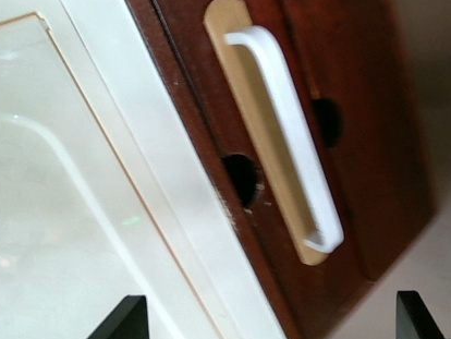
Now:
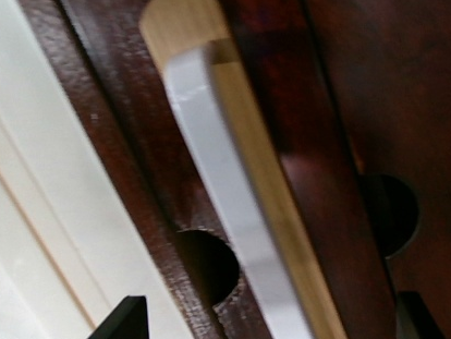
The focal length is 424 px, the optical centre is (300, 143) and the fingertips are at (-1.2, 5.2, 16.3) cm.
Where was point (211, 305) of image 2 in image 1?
[243, 208]
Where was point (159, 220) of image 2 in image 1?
[213, 150]
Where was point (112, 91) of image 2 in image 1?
[185, 62]
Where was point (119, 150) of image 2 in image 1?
[191, 102]
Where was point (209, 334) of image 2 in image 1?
[243, 229]
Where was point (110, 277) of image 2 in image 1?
[180, 201]
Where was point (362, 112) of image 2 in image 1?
[313, 63]
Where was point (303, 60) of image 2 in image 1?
[283, 36]
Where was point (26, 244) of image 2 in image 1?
[122, 185]
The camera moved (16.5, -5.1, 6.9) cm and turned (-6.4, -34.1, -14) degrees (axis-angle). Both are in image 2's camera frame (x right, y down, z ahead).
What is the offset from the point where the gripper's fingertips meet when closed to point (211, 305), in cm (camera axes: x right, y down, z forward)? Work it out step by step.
Same point in image 1: (243, 208)
Lens distortion: small
Without the rotation = (243, 208) rotated by (6.4, 34.1, 14) degrees = (497, 179)
Parallax in x = 497 - 211 = 286 px
Pixels from centre = 497 - 300 = 197 px
Depth = (focal length × move right - pixels from centre × move ahead) / parallax = (424 × 16.5 - 197 × 6.9) / 286 = (6996 - 1359.3) / 286 = 5636.7 / 286 = 19.7 cm
Right of the camera = (x - centre x) × depth / focal length = (211 - 300) × 19.7 / 424 = -4.1 cm
Down from the camera = (y - centre y) × depth / focal length = (305 - 143) × 19.7 / 424 = 7.5 cm
From the fingertips = (right, down, depth) - fingertips = (-4.1, 7.5, 19.7) - (-1.2, 5.2, 16.3) = (-2.9, 2.3, 3.4) cm
Between the fingers? no
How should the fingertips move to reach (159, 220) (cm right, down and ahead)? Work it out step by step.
Same point in image 1: (213, 150)
Lens distortion: small
Without the rotation = (213, 150) rotated by (6.4, 34.1, 14) degrees = (481, 111)
Parallax in x = 481 - 159 = 322 px
Pixels from centre = 481 - 300 = 181 px
Depth = (focal length × move right - pixels from centre × move ahead) / parallax = (424 × 16.5 - 181 × 6.9) / 322 = (6996 - 1248.9) / 322 = 5747.1 / 322 = 17.8 cm
Right of the camera = (x - centre x) × depth / focal length = (159 - 300) × 17.8 / 424 = -5.9 cm
Down from the camera = (y - centre y) × depth / focal length = (220 - 143) × 17.8 / 424 = 3.2 cm
From the fingertips = (right, down, depth) - fingertips = (-5.9, 3.2, 17.8) - (-1.2, 5.2, 16.3) = (-4.7, -2.0, 1.5) cm
Between the fingers? no
